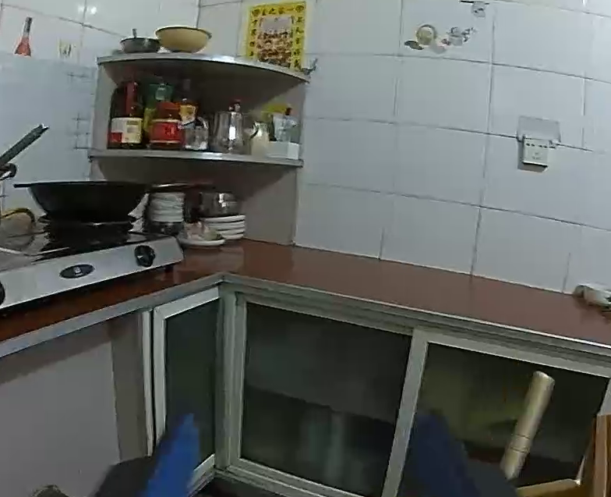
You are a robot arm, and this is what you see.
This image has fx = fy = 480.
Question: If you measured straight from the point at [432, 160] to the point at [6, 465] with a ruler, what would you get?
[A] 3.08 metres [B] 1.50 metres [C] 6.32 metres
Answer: B

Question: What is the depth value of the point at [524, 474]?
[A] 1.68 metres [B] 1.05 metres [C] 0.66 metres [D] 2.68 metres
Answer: B

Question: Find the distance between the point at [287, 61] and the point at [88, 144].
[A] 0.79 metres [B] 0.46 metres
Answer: A

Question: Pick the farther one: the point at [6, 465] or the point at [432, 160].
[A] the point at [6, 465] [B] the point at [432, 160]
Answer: B

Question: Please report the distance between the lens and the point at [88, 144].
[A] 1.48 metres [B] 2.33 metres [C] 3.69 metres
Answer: A

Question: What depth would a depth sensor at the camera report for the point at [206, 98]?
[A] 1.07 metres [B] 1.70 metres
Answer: B

